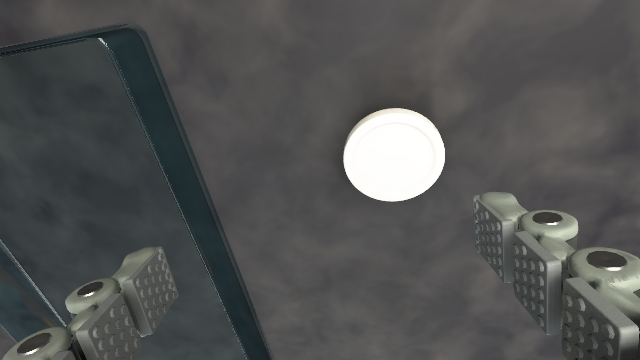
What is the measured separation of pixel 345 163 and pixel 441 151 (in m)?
0.06

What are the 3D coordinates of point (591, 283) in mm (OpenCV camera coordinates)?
(61, 23, 86)

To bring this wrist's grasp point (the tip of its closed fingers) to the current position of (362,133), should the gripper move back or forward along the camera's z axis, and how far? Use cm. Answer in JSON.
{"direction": "forward", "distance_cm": 7.8}

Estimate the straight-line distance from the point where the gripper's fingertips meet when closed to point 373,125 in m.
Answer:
0.10

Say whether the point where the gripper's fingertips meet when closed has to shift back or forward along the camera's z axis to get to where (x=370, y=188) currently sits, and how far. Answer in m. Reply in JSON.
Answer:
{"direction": "forward", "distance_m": 0.098}

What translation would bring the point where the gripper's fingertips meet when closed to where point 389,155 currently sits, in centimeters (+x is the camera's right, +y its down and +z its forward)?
(4.2, -4.0, 8.6)

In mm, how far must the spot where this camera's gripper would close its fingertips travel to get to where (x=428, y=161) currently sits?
114

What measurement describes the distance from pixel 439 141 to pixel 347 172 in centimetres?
5.7

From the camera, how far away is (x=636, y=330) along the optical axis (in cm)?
7.2

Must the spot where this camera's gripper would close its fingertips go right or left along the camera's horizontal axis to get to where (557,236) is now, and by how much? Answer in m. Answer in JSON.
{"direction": "right", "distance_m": 0.066}

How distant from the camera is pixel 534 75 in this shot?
0.23 metres

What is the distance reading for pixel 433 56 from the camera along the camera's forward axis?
0.23 meters

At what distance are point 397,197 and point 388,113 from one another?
57 mm

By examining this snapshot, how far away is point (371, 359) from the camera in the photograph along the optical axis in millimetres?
393

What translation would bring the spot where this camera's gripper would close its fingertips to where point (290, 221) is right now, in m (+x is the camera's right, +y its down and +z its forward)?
(-0.023, 0.008, 0.162)

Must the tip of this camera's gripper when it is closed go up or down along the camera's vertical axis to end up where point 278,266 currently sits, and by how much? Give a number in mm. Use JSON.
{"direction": "down", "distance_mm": 50}

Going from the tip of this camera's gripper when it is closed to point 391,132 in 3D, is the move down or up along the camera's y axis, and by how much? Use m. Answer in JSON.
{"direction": "up", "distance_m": 0.053}

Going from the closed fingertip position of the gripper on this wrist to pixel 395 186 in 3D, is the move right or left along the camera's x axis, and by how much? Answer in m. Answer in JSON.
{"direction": "right", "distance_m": 0.048}

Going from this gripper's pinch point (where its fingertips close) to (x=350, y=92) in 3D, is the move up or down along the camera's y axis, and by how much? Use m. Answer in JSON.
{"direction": "up", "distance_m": 0.082}

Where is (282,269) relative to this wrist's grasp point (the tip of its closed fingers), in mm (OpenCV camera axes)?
(-32, 53, 191)
